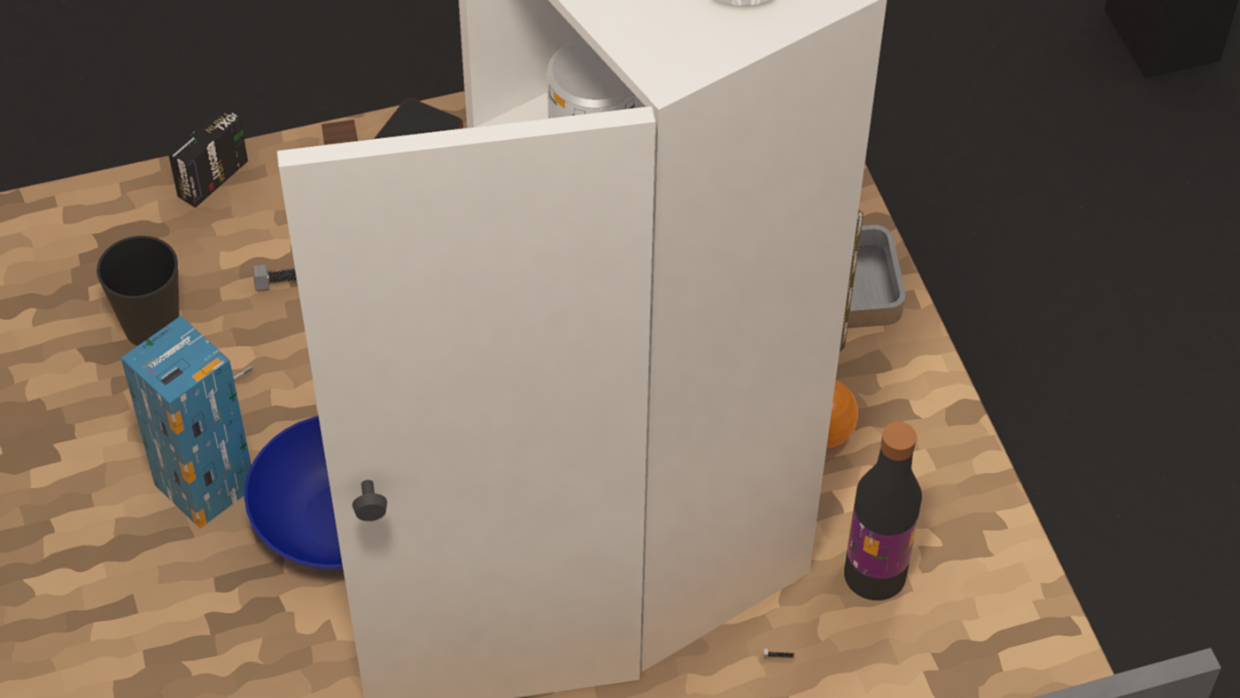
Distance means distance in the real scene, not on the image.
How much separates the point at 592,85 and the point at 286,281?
754 millimetres

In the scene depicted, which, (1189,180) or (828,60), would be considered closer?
(828,60)

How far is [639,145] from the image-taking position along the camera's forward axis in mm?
1625

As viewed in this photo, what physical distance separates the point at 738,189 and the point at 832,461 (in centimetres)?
68.0

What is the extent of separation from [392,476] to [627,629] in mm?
347

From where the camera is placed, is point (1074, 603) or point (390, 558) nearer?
point (390, 558)

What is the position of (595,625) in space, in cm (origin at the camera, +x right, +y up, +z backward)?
(-2.2, -24.5, -212.7)

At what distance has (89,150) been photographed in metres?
3.746

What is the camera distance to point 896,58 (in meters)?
3.877

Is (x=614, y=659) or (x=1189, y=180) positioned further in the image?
(x=1189, y=180)

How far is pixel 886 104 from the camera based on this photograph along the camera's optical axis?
381.7 cm

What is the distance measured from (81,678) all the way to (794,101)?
3.081 feet

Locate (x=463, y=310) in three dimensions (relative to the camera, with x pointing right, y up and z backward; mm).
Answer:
(-113, 28, -1737)

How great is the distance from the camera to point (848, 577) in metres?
2.277

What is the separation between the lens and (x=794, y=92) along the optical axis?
1697mm

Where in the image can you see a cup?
[141,284]

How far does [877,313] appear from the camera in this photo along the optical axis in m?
2.455

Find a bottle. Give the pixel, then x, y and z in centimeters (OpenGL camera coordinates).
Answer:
(885, 518), at (23.9, -15.3, -216.4)

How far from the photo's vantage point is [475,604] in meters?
2.065
